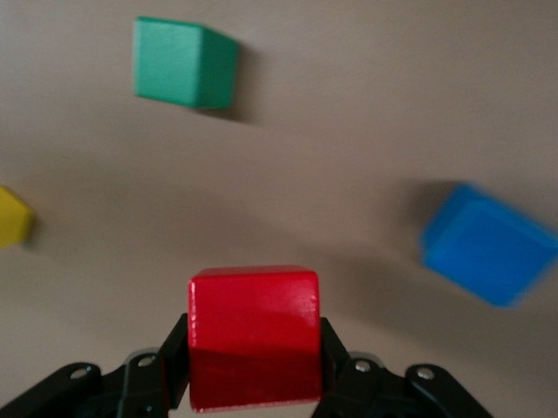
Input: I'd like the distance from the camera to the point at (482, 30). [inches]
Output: 7.8 inches
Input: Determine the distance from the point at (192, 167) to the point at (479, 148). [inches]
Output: 8.4 inches
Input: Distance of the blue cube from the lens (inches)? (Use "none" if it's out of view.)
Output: 7.2 inches
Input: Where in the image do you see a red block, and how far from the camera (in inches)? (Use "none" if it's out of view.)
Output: (254, 335), 5.1 inches
